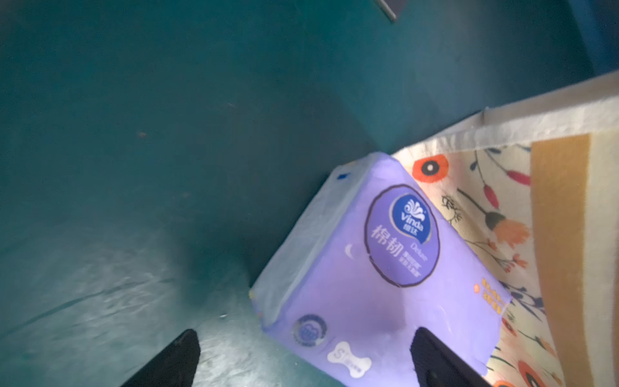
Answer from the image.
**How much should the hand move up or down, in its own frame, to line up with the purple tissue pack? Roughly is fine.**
up 2cm

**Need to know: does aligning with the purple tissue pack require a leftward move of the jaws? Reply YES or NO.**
NO

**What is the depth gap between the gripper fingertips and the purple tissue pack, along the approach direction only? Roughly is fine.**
1cm

